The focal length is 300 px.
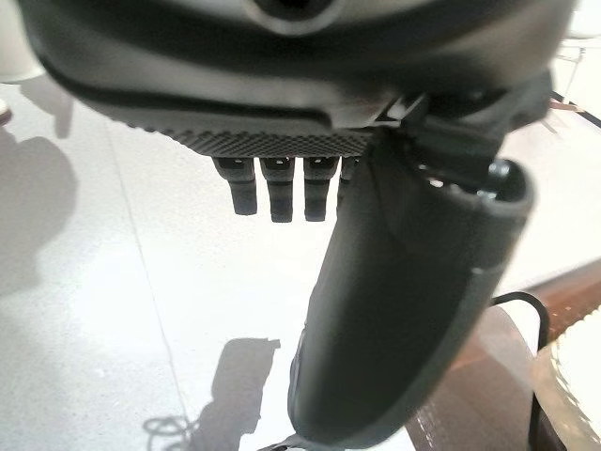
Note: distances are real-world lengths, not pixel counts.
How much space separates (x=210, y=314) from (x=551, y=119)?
1572 mm

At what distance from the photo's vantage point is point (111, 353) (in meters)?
0.536

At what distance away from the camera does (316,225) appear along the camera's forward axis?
78.9 cm

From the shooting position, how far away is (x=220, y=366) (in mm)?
566

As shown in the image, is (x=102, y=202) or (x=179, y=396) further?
(x=102, y=202)

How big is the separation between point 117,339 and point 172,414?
0.165 m

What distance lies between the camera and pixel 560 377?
288 millimetres

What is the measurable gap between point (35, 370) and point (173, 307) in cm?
22.2

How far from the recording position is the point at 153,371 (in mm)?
534

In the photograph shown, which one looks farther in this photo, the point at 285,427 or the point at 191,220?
the point at 191,220

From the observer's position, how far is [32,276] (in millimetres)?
588

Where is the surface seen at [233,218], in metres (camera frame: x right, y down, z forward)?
(-0.185, -0.008, 0.759)

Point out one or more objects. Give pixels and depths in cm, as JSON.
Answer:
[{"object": "brown stand", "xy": [488, 377], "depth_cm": 63.0}]

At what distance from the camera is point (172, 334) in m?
0.576

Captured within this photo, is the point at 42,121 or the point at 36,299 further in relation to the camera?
the point at 42,121

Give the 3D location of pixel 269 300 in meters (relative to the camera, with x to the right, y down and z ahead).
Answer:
(-0.084, 0.169, 0.661)

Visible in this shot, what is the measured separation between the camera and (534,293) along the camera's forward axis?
35.9 centimetres

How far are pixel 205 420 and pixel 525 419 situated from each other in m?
0.601
